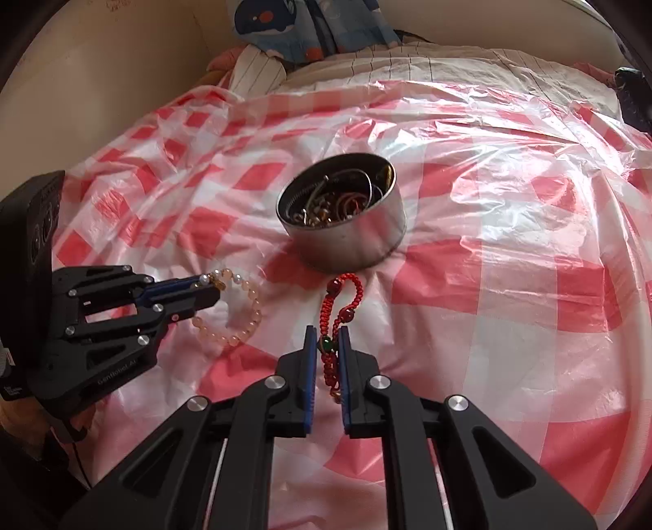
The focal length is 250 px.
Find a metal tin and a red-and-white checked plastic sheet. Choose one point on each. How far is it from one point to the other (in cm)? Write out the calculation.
Metal tin: pixel (356, 244), depth ≈ 17.0 cm
Red-and-white checked plastic sheet: pixel (512, 293), depth ≈ 12.1 cm
Gap across the image ≈ 9.7 cm
Depth gap = 17.0 - 12.1 = 4.9 cm
Total distance = sqrt(gap across the image^2 + depth gap^2) = sqrt(9.7^2 + 4.9^2) = 10.9 cm
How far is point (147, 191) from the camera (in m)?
0.386
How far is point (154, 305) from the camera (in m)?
0.128
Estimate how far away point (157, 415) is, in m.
0.141
